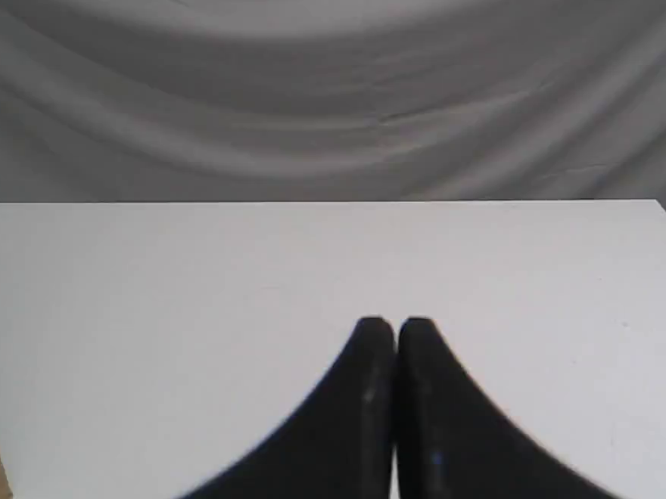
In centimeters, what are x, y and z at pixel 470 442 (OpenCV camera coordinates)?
(1.5, 2.1, 7.6)

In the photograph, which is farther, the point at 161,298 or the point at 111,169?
the point at 111,169

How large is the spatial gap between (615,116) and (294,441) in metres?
0.93

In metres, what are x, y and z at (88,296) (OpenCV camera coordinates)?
(-0.190, 0.036, 0.565)

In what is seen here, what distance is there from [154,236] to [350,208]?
185 millimetres

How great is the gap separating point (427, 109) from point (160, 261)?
438mm

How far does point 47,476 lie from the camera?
15.94 inches

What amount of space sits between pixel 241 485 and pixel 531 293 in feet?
1.63

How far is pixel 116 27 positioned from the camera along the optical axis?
32.29 inches

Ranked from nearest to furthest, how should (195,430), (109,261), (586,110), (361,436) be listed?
1. (361,436)
2. (195,430)
3. (109,261)
4. (586,110)

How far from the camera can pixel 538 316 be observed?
509mm

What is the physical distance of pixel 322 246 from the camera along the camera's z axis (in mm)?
621

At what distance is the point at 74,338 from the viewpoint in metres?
0.52

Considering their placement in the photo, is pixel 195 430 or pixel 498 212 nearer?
pixel 195 430

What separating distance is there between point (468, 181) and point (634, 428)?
1.893 feet

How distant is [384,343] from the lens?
0.10m

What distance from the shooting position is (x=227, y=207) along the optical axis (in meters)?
0.70

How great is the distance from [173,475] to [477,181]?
2.140ft

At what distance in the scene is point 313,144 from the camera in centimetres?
91.3

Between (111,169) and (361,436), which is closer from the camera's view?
(361,436)

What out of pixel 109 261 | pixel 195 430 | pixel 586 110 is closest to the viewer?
pixel 195 430

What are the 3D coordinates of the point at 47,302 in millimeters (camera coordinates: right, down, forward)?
(-219, 40, 561)

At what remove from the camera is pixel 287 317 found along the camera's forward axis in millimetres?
525
